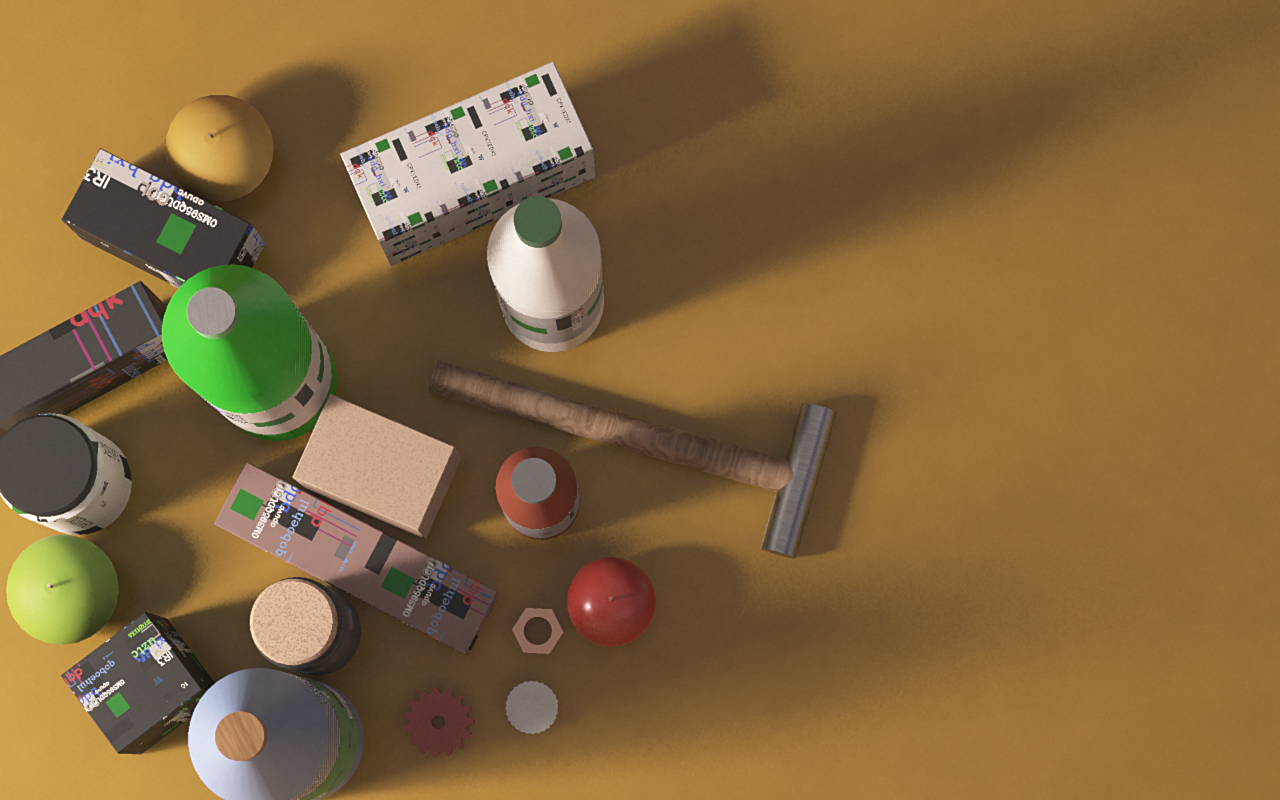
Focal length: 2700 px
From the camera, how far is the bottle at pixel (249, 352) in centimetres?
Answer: 171
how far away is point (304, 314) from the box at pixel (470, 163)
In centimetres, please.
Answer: 18
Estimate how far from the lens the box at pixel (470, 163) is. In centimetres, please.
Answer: 190
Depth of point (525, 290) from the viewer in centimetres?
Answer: 178
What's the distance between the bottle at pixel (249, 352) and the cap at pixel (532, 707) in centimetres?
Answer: 37
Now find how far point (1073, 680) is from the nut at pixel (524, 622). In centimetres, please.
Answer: 40
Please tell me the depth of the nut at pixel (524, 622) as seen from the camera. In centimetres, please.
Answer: 194
